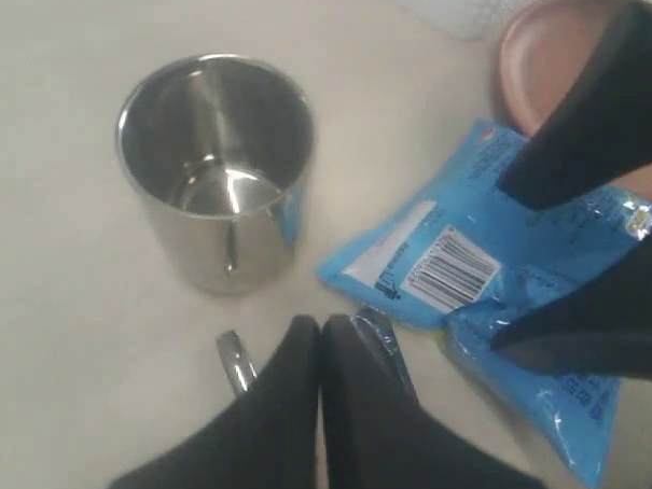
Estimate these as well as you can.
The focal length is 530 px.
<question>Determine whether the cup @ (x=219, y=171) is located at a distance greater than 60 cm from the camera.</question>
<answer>No</answer>
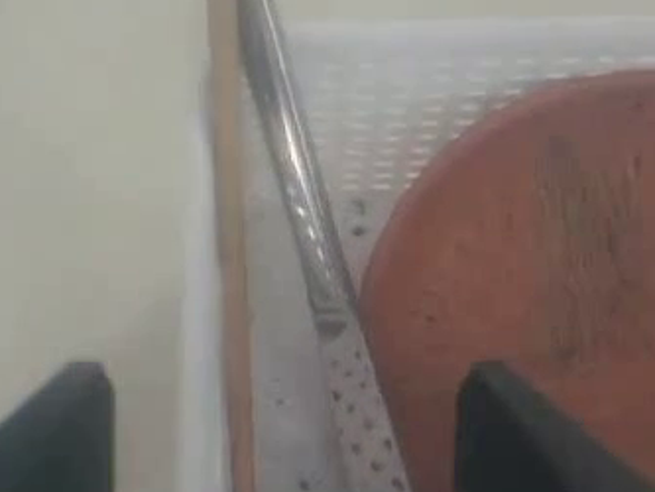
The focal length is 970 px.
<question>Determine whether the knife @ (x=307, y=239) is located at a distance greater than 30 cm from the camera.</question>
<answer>No</answer>
